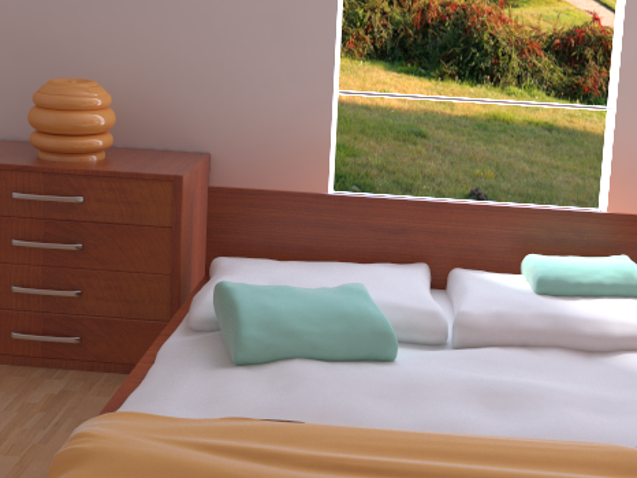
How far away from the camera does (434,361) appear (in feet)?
9.76

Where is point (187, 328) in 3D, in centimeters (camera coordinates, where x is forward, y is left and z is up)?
(317, 34, -23)

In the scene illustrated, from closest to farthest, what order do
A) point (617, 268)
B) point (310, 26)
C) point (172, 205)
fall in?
point (617, 268), point (172, 205), point (310, 26)

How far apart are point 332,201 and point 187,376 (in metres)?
1.04

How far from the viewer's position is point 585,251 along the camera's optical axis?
363 centimetres

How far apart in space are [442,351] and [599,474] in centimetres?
78

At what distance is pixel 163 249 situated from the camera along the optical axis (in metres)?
3.60

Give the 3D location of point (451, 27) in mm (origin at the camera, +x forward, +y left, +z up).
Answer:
(5809, -646, 1024)

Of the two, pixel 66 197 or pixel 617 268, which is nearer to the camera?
pixel 617 268

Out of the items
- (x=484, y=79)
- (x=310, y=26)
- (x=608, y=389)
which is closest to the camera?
(x=608, y=389)

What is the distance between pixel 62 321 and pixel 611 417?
1.72 m

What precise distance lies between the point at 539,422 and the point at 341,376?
0.47m

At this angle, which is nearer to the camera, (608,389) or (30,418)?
(608,389)

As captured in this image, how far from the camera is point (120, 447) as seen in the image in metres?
2.31

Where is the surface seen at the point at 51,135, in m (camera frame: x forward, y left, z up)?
(3.64, 0.80, 0.31)

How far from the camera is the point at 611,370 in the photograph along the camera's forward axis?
9.80 ft

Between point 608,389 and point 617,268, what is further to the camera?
point 617,268

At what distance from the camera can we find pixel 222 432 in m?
2.44

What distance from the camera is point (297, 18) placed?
3.81 metres

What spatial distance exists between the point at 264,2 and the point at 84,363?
125cm

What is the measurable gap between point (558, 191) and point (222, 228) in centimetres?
266

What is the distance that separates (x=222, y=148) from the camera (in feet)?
12.9

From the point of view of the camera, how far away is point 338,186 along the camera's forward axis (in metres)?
5.99
